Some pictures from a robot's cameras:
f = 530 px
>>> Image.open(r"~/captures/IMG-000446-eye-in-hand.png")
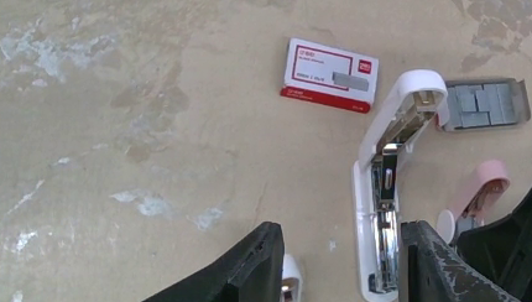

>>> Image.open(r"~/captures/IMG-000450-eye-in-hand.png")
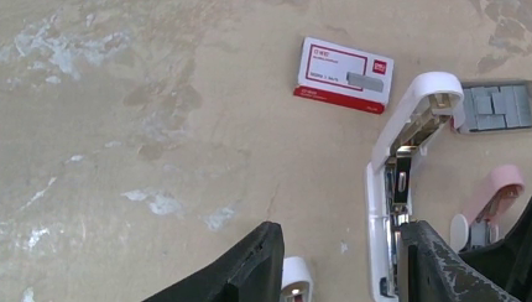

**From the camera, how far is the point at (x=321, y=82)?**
~0.38 m

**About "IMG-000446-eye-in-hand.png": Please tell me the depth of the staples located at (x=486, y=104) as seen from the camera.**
~0.41 m

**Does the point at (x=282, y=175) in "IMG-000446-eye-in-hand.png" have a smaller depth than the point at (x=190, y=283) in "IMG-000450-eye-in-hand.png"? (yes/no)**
No

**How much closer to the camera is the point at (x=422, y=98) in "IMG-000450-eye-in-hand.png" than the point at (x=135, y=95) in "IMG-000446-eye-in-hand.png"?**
0.10 m

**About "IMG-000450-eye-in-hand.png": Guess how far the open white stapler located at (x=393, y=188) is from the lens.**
~0.35 m

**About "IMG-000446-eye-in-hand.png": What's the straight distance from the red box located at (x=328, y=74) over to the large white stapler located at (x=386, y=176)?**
~0.09 m

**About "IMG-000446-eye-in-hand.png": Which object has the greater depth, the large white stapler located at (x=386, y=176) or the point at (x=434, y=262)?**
The large white stapler located at (x=386, y=176)

